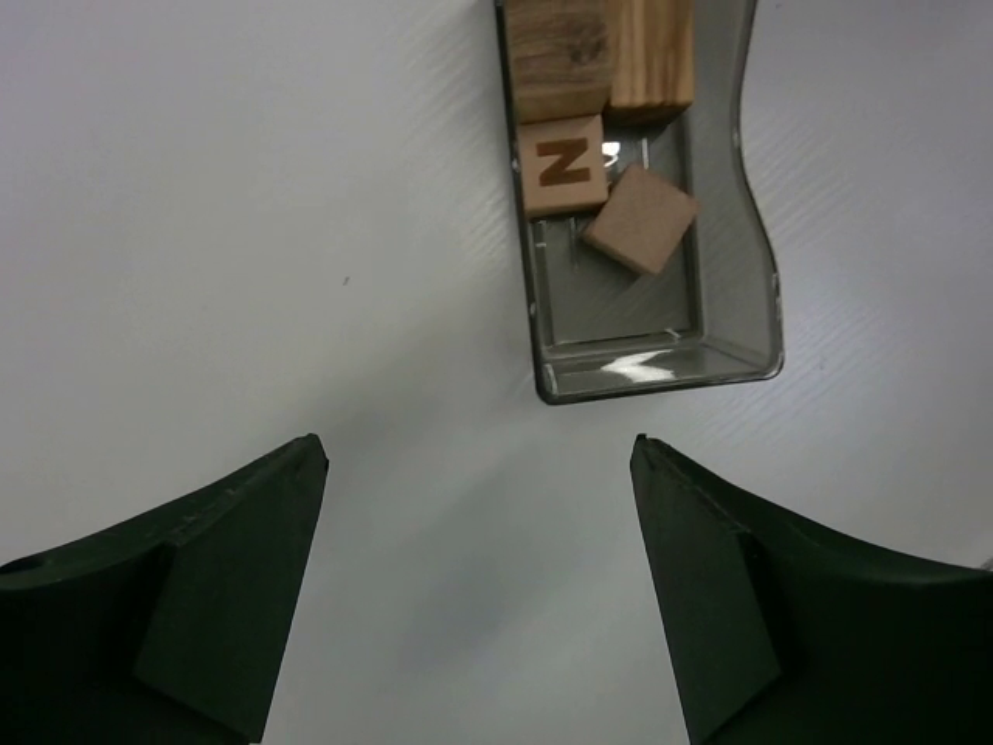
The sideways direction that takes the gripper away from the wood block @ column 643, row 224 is left.
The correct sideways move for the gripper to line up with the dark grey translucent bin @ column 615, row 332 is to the right.
